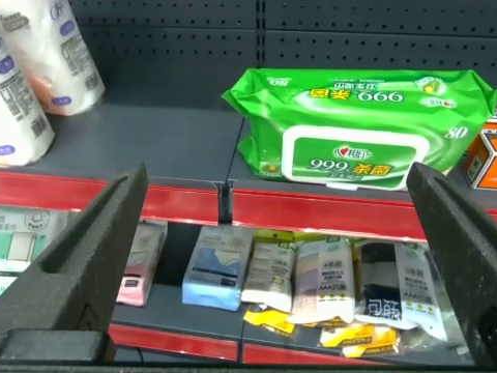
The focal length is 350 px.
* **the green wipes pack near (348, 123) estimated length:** 17.4 centimeters
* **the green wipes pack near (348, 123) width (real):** 10.1 centimeters
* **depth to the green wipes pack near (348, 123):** 26.5 centimeters
